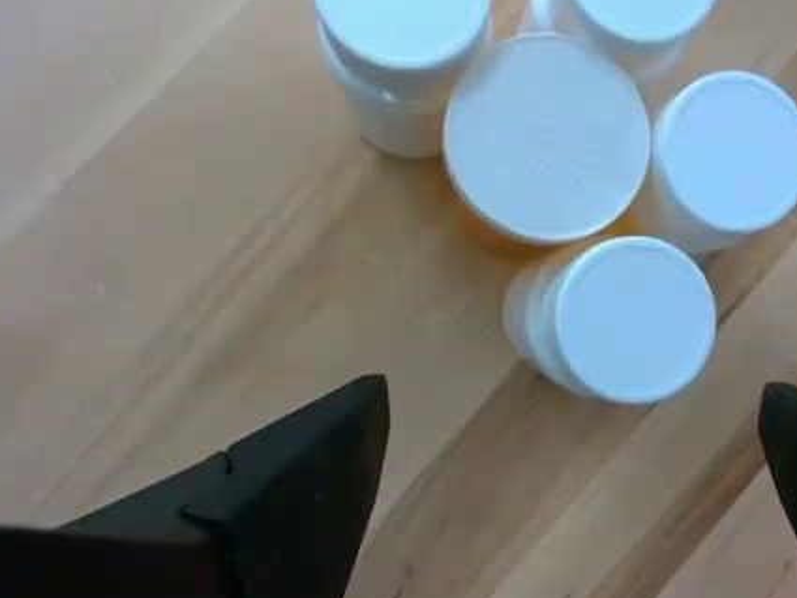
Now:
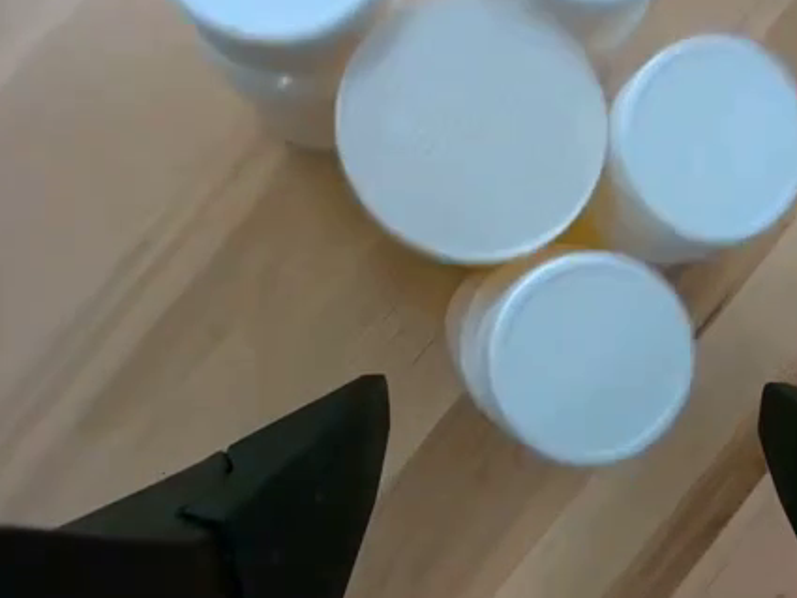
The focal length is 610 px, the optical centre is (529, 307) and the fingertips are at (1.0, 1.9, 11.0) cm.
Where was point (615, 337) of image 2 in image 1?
[655, 304]
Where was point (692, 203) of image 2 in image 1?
[719, 200]
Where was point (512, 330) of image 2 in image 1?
[574, 297]
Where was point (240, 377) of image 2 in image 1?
[332, 341]
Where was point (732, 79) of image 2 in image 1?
[751, 106]
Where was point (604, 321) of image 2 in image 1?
[647, 291]
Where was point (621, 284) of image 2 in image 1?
[661, 262]
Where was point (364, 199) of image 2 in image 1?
[461, 190]
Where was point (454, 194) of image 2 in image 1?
[532, 188]
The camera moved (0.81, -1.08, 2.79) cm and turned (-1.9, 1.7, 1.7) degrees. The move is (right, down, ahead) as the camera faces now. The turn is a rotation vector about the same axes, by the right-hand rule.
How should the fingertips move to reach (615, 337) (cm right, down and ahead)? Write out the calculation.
Match in image 1: (655, 304)
Lens distortion: small
Corrected for the turn = (655, 304) rotated by (1.9, -1.7, -1.7) degrees = (636, 280)
Disparity in y = 280 - 337 = -57 px
Pixels from centre = 280 - 307 = -27 px
Depth = (focal length · move down - pixels from centre · move ahead) / disparity = (610 · (-1.08) - (-27) · 2.79) / (-57) = (-658.8 - (-75.33)) / (-57) = -583.47 / (-57) = 10.2 cm
Right of the camera = (x - centre x) · depth / focal length = (615 - 529) · 10.2 / 610 = 1.4 cm
Down from the camera = (y - centre y) · depth / focal length = (337 - 307) · 10.2 / 610 = 0.5 cm
From the fingertips = (right, down, depth) - fingertips = (1.4, 0.5, 10.2) - (1.0, 1.9, 11.0) = (0.4, -1.4, -0.8) cm
If I closed now, would that point be between the fingertips? maybe
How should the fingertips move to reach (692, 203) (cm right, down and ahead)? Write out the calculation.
Match in image 1: (719, 200)
Lens distortion: small
Corrected for the turn = (719, 200) rotated by (1.9, -1.7, -1.7) degrees = (697, 175)
Disparity in y = 175 - 203 = -28 px
Pixels from centre = 175 - 307 = -132 px
Depth = (focal length · move down - pixels from centre · move ahead) / disparity = (610 · (-1.08) - (-132) · 2.79) / (-28) = (-658.8 - (-368.28)) / (-28) = -290.52 / (-28) = 10.4 cm
Right of the camera = (x - centre x) · depth / focal length = (692 - 529) · 10.4 / 610 = 2.8 cm
Down from the camera = (y - centre y) · depth / focal length = (203 - 307) · 10.4 / 610 = -1.8 cm
From the fingertips = (right, down, depth) - fingertips = (2.8, -1.8, 10.4) - (1.0, 1.9, 11.0) = (1.8, -3.7, -0.6) cm
If I closed now, would that point be between the fingertips? no
